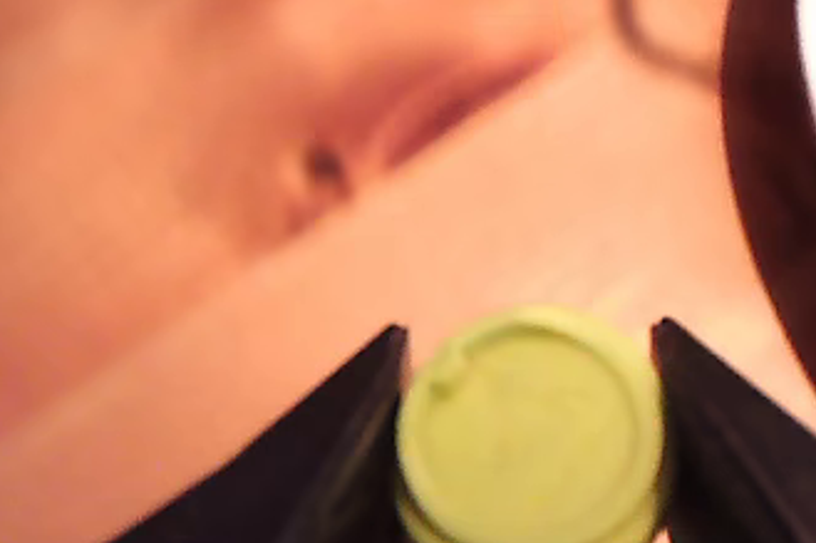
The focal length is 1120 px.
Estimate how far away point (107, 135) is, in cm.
16.9
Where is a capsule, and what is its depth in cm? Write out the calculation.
Location: (532, 445)
Edge pixels: (400, 474), (663, 474)
Span in pixels = 663 - 400 = 263 px
Physical span: about 2.5 cm
Distance from the camera = focal length * physical span / span in pixels = 1120 * 2.5 / 263 = 10.6 cm
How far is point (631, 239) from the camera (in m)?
0.163
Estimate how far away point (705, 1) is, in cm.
18.7
